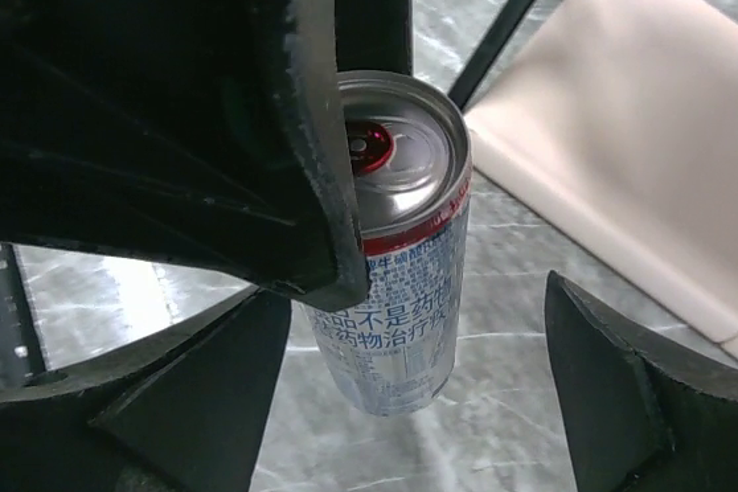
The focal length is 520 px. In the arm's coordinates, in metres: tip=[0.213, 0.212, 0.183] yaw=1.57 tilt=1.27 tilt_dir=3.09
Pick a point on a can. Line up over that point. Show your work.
Can: at (386, 347)
Where the gripper would land: (414, 286)
Offset right in the picture ≈ -0.006 m
Offset up in the picture ≈ -0.015 m
Picture right, in the arm's axes = (cos(yaw), sin(yaw)) = (cos(1.57), sin(1.57)) = (0.001, 1.000)
Picture up, in the arm's axes = (-sin(yaw), cos(yaw)) = (-1.000, 0.001)
Move = offset right · picture right + offset up · picture up = -0.006 · (0.001, 1.000) + (-0.015) · (-1.000, 0.001) = (0.015, -0.006) m
New position = tip + move = (0.213, 0.212) + (0.015, -0.006) = (0.228, 0.206) m
Distance to move = √(0.015² + (-0.006)²) = 0.016 m
Lined up to begin with (within 0.02 m)? 0.016 < 0.02, so yes
